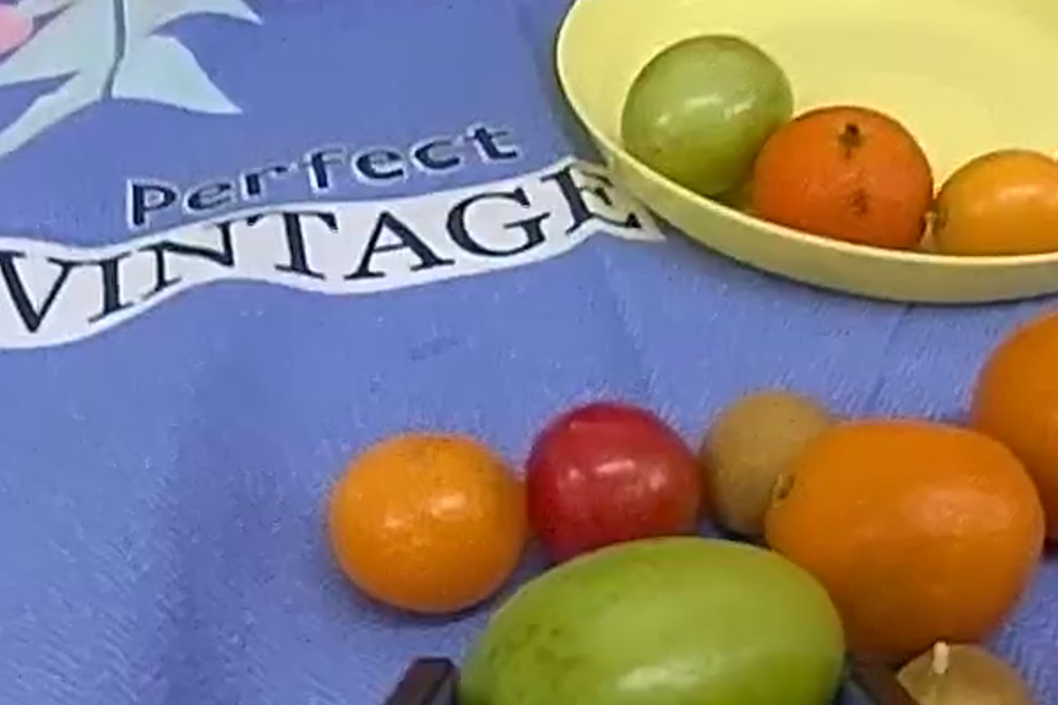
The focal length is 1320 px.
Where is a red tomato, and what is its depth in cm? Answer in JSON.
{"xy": [606, 474], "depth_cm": 21.4}
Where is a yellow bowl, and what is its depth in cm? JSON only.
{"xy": [979, 43], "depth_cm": 38.9}
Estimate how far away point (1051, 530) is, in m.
0.224
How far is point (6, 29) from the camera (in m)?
0.397
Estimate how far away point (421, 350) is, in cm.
27.4
